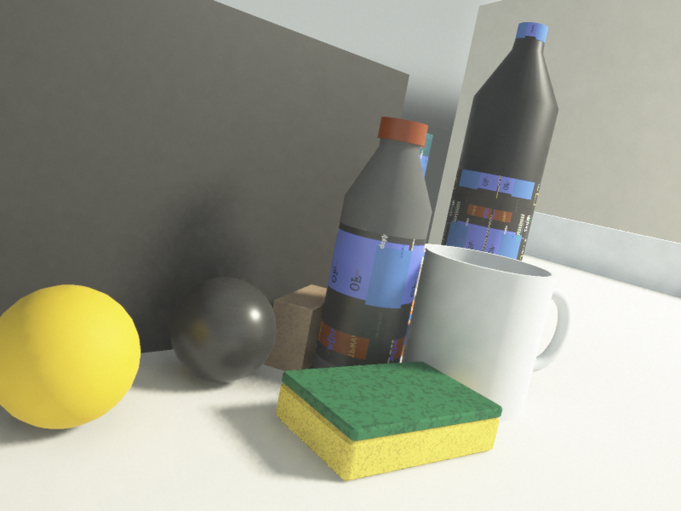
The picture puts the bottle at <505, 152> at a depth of 23.1 in.
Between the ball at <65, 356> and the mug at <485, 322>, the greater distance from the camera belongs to the mug.
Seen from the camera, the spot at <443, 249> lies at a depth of 16.8 in.
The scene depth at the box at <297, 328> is 15.1 in.
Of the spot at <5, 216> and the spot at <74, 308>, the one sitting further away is the spot at <5, 216>.
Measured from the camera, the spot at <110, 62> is 12.5 in away.
